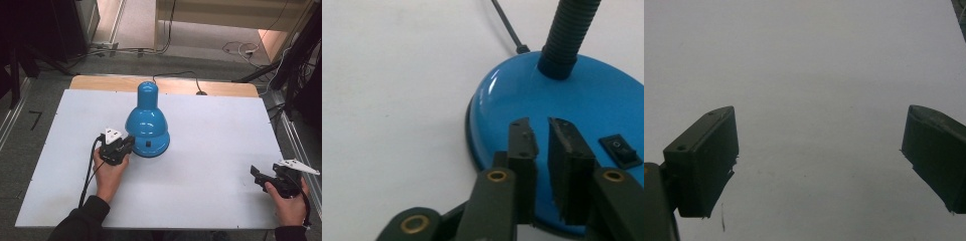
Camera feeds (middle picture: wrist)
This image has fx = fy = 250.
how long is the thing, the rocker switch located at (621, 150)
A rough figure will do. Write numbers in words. Two centimetres.
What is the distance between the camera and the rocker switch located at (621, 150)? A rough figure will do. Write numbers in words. Thirteen centimetres.
